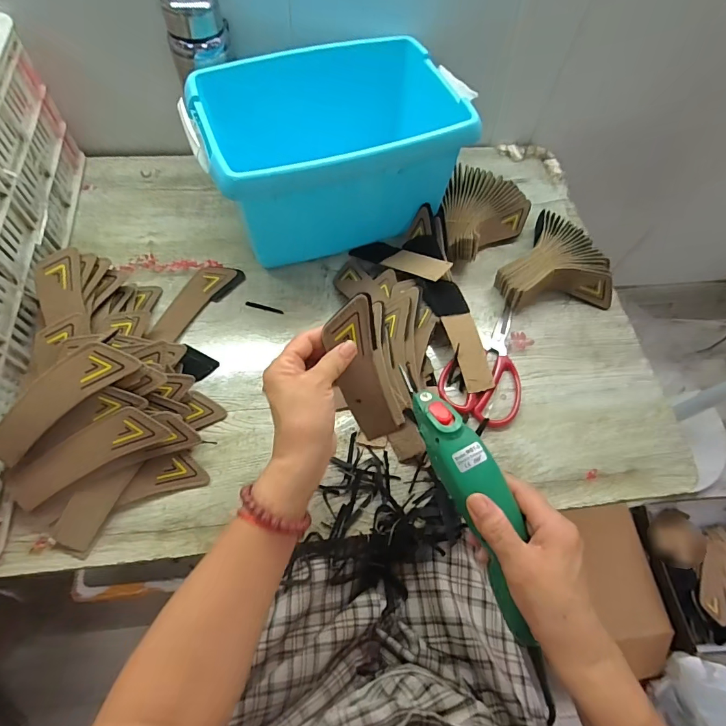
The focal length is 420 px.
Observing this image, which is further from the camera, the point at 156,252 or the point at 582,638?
the point at 156,252

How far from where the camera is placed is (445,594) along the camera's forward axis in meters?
0.429

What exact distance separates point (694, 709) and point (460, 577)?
0.653m

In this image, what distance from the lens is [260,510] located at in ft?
0.987

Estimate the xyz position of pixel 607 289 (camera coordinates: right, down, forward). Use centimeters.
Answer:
(33.8, -10.2, 57.7)

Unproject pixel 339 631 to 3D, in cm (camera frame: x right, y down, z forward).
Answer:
(-2.3, 26.3, 40.8)

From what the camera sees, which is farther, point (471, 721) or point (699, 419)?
point (699, 419)

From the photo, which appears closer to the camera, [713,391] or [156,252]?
[156,252]

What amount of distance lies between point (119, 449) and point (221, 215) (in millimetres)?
382

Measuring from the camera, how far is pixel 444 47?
71.8 centimetres

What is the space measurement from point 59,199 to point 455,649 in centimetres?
75.7

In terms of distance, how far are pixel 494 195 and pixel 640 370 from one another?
31.9cm

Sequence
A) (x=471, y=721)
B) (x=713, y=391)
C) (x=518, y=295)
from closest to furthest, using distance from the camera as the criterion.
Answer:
(x=471, y=721) → (x=518, y=295) → (x=713, y=391)

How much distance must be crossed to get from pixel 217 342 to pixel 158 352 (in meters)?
0.090

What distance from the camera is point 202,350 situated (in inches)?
20.51

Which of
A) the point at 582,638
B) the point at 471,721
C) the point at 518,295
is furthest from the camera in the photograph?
the point at 518,295

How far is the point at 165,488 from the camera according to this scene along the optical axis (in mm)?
439

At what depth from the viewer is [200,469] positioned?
0.449 metres

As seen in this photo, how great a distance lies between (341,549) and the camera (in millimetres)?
444

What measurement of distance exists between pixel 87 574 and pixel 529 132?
1.082 metres

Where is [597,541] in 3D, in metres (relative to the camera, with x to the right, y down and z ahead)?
(0.512, 0.390, 0.911)

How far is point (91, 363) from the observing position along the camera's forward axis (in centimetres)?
39.6

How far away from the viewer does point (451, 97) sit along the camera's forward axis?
0.522 meters
